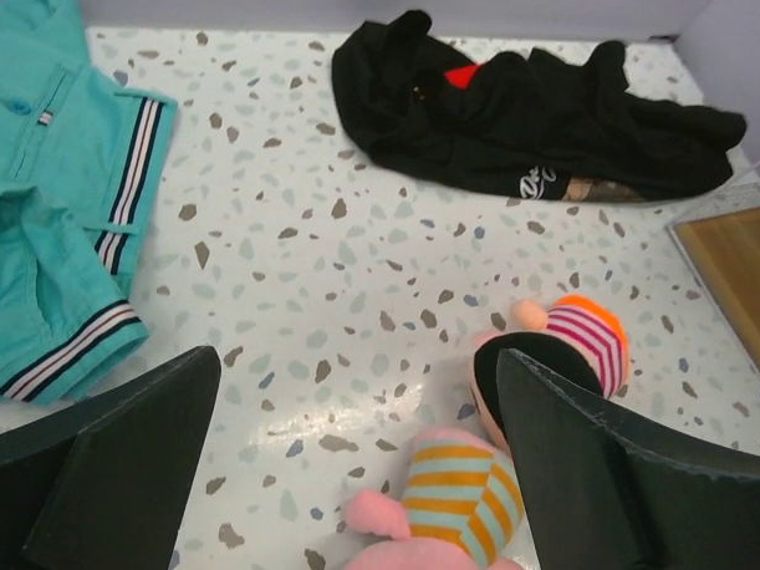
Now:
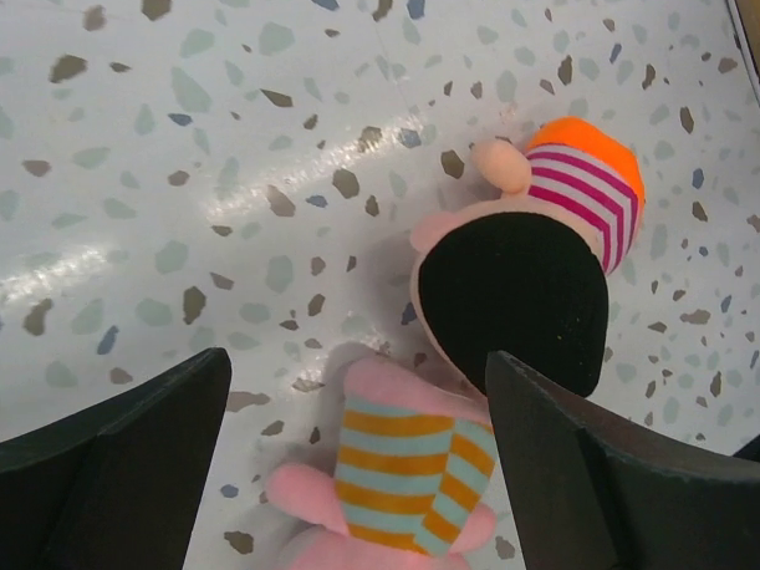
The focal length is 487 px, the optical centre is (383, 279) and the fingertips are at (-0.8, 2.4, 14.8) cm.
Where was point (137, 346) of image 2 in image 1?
[282, 388]
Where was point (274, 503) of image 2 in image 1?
[350, 524]
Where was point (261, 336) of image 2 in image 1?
[360, 402]
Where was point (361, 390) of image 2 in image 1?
[426, 437]
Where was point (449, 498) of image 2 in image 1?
[488, 508]
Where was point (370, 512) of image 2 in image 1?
[428, 513]
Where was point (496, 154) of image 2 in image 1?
[526, 306]
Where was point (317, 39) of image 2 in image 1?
[421, 240]
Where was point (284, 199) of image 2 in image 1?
[389, 320]
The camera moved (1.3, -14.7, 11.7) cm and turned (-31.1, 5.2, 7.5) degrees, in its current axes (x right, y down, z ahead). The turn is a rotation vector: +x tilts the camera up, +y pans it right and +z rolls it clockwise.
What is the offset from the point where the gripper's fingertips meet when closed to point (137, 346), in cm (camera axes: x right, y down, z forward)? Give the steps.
In image 1: (282, 388)
Lens distortion: small
Without the rotation = (282, 388) rotated by (31.1, -5.2, -7.5) degrees = (229, 133)
Parallax in y = 133 - 346 = -213 px
Pixels from centre = 133 - 279 = -146 px
Depth = (focal length * move down - pixels from centre * move ahead) / parallax = (487 * (-14.7) - (-146) * 11.7) / (-213) = (-7158.9 - (-1708.2)) / (-213) = -5450.7 / (-213) = 25.6 cm
Right of the camera ~ -13.1 cm
Down from the camera ~ 3.6 cm
Offset = (right, down, depth) - fingertips = (-13.1, 3.6, 25.6) - (-0.8, 2.4, 14.8) = (-12.3, 1.2, 10.8) cm
Between the fingers? no
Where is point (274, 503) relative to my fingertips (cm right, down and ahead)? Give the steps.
In image 1: (350, 524)
Lens distortion: small
Without the rotation = (350, 524) rotated by (31.1, -5.2, -7.5) degrees = (323, 248)
Parallax in y = 248 - 503 = -255 px
Pixels from centre = 248 - 279 = -31 px
Depth = (focal length * move down - pixels from centre * move ahead) / parallax = (487 * (-14.7) - (-31) * 11.7) / (-255) = (-7158.9 - (-362.7)) / (-255) = -6796.2 / (-255) = 26.7 cm
Right of the camera ~ -6.1 cm
Down from the camera ~ 12.4 cm
Offset = (right, down, depth) - fingertips = (-6.1, 12.4, 26.7) - (-0.8, 2.4, 14.8) = (-5.3, 10.0, 11.9) cm
Between the fingers? no
